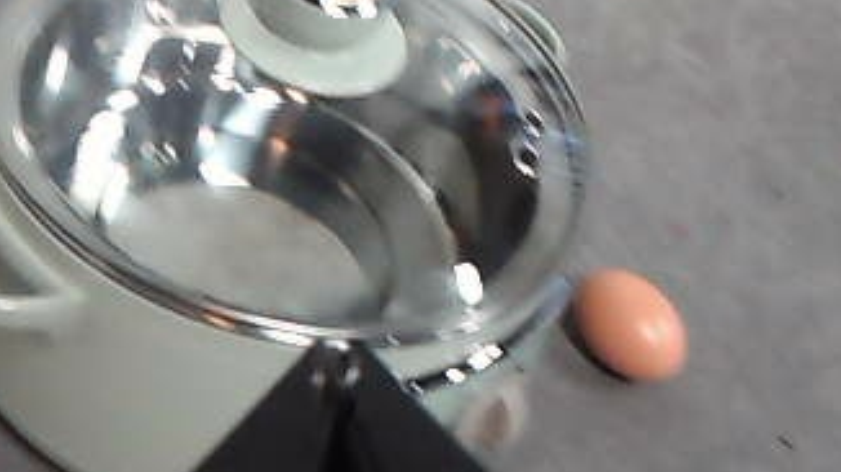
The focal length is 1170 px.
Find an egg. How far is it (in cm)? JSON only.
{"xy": [630, 323], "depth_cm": 54.7}
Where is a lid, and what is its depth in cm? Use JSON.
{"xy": [279, 122], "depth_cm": 56.1}
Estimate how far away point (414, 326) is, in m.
0.383
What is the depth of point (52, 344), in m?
0.387
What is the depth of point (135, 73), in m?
0.508
